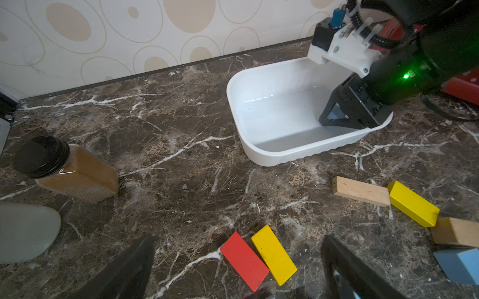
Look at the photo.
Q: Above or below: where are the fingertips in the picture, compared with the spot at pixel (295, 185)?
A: The fingertips appear below the spot at pixel (295, 185) in the picture.
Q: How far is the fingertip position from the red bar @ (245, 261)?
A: roughly 13.8 centimeters
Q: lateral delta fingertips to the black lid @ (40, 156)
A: About 20.3 centimeters to the left, I think.
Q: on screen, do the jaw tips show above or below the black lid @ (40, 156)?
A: The jaw tips appear below the black lid @ (40, 156) in the image.
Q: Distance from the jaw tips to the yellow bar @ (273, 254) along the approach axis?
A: Around 7.0 centimeters to go.
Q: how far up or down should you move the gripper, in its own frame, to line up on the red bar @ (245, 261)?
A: Move the gripper 12.2 centimeters down.
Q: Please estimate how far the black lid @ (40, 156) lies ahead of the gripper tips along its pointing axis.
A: 8.8 centimeters forward.
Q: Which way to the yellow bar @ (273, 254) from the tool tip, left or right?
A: Easy: right.
